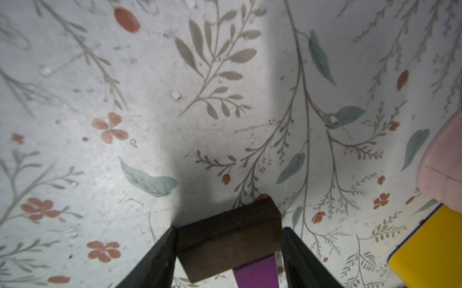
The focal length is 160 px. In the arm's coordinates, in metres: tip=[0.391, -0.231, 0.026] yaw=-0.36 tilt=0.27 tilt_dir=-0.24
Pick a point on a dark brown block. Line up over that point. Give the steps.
Dark brown block: at (226, 238)
Going straight down, the gripper lands at: (230, 235)
Error right in the image ≈ -0.005 m
Error up in the image ≈ 0.007 m
Image right, in the arm's axes = (cos(yaw), sin(yaw)) = (cos(-0.36), sin(-0.36)) = (0.936, -0.352)
Image up, in the arm's axes = (-sin(yaw), cos(yaw)) = (0.352, 0.936)
Move = error right × image right + error up × image up = -0.005 × (0.936, -0.352) + 0.007 × (0.352, 0.936) = (-0.002, 0.008) m
Goal = tip + move = (0.391, -0.231) + (-0.002, 0.008) = (0.389, -0.223) m
Length of the move = √((-0.002)² + 0.008²) = 0.008 m
Lined up before moving (within 0.02 m)? 0.008 < 0.02, so yes
